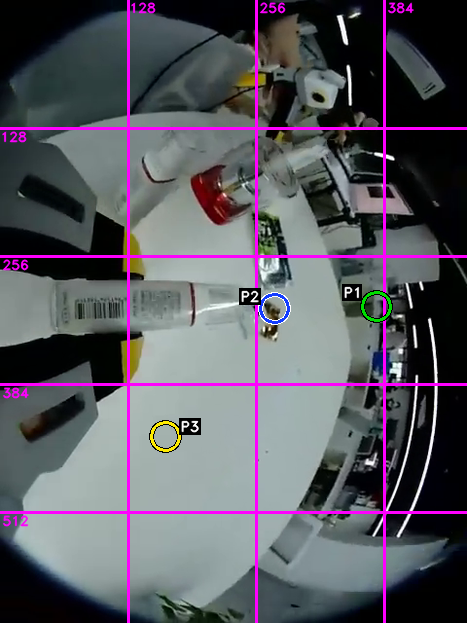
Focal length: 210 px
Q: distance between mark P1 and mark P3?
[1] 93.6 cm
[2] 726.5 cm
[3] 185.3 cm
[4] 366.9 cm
[4]
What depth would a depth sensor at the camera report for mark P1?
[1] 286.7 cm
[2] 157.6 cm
[1]
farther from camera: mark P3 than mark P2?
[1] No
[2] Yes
[1]
